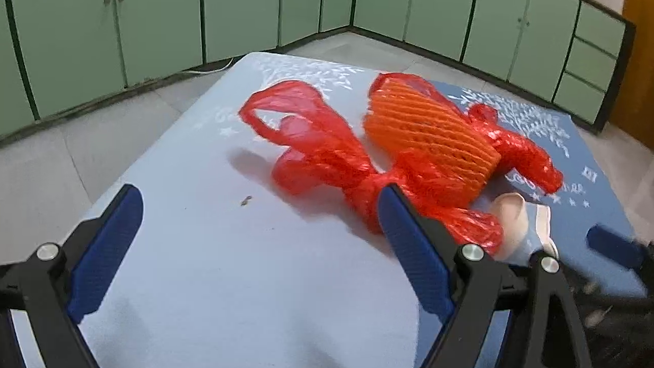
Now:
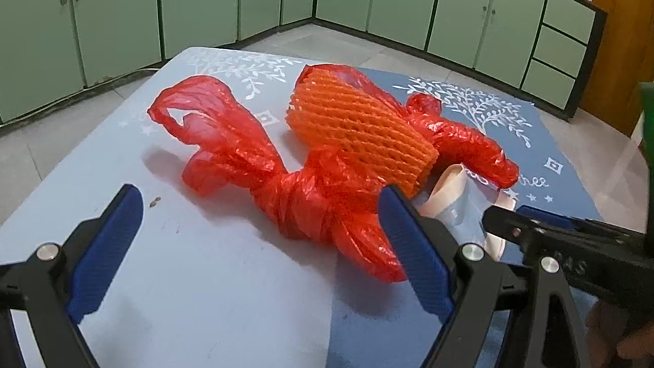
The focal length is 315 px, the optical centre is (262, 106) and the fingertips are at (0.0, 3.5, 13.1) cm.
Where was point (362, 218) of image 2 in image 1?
[448, 212]
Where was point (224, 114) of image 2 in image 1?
[319, 117]
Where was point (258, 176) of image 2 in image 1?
[355, 175]
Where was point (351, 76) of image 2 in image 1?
[420, 85]
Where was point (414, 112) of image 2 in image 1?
[475, 121]
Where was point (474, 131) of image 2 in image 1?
[527, 140]
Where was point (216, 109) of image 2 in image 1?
[312, 112]
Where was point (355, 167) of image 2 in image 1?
[439, 167]
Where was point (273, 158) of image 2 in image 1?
[366, 159]
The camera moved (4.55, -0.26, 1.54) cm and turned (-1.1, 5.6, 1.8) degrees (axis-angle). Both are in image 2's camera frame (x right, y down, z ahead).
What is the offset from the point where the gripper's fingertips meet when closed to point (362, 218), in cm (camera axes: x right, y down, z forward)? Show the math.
Same point in image 1: (448, 212)
Lens distortion: too large to triangulate
Estimated depth ≈ 15.7 cm
Right of the camera ≈ 5.4 cm
Down from the camera ≈ 6.1 cm
Offset = (right, down, depth) - fingertips = (5.4, 6.1, 15.7) - (0.0, 3.5, 13.1) = (5.4, 2.6, 2.6) cm
Would closing now pinch that exact spot? no
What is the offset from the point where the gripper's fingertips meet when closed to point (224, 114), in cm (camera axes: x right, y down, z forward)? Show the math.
Same point in image 1: (319, 117)
Lens distortion: small
Corrected for the turn = (319, 117) rotated by (1.1, -5.6, -1.8) degrees = (288, 110)
Shift in x = 288 - 224 = 64 px
Pixels from centre = 288 - 262 = 26 px
Depth = (focal length · move right - pixels from centre · move ahead) / shift = (315 · 4.55 - 26 · 1.54) / 64 = (1433.25 - 40.04) / 64 = 1393.21 / 64 = 21.8 cm
Right of the camera = (x - centre x) · depth / focal length = (224 - 262) · 21.8 / 315 = -2.6 cm
Down from the camera = (y - centre y) · depth / focal length = (114 - 106) · 21.8 / 315 = 0.6 cm
Offset = (right, down, depth) - fingertips = (-2.6, 0.6, 21.8) - (0.0, 3.5, 13.1) = (-2.6, -2.9, 8.7) cm
Would closing now pinch that exact spot? no
